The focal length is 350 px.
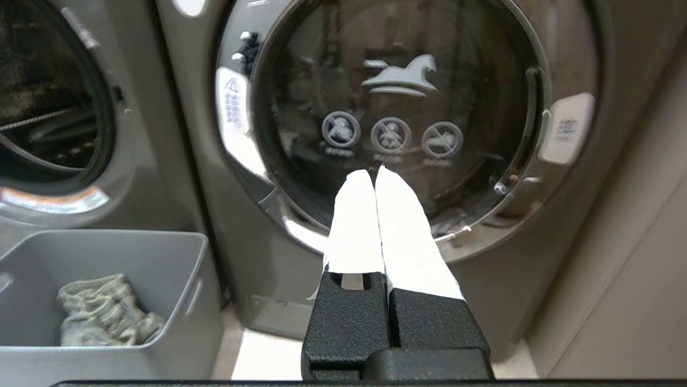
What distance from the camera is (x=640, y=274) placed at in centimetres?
58.3

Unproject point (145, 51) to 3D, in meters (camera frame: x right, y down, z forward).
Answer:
(-0.315, -0.223, 0.547)

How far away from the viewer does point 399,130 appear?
52.0cm

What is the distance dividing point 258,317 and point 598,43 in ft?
2.67

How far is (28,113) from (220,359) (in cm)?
81.5

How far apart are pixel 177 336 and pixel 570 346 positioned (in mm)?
765

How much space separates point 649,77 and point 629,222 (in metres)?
0.23

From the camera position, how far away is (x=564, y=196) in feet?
1.80

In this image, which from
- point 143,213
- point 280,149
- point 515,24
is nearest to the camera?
point 515,24

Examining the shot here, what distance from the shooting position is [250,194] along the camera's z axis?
2.012 feet

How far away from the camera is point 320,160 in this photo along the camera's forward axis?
1.857ft

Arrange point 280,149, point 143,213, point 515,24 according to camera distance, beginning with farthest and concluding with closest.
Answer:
point 143,213
point 280,149
point 515,24

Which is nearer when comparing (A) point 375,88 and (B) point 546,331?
(A) point 375,88

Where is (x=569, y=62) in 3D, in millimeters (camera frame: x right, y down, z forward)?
(288, -167, 442)

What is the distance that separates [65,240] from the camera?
72.7cm

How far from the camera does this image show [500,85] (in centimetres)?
47.9

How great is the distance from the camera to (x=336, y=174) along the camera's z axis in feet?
1.89

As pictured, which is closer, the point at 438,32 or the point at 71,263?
the point at 438,32

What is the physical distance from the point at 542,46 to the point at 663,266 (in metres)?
0.43

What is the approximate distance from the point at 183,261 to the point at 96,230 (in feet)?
0.61

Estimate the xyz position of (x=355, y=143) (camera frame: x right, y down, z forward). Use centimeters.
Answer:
(1.7, -7.7, 54.0)

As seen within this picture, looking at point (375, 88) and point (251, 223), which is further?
point (251, 223)

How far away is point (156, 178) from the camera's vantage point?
662 millimetres
